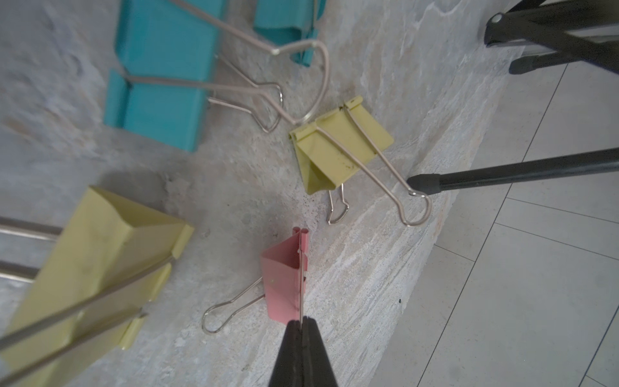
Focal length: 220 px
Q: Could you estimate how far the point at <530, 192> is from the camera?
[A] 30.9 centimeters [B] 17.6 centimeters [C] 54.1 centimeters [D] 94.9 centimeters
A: [A]
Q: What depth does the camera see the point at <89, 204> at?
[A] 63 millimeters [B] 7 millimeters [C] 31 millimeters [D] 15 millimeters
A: [A]
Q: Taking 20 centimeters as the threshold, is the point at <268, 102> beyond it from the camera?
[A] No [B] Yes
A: [A]
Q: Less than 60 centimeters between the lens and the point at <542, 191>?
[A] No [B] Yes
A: [B]
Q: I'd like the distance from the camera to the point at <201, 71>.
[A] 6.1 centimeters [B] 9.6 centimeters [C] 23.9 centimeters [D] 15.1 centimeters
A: [A]
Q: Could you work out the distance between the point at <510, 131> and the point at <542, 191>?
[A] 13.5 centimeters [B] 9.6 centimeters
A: [B]
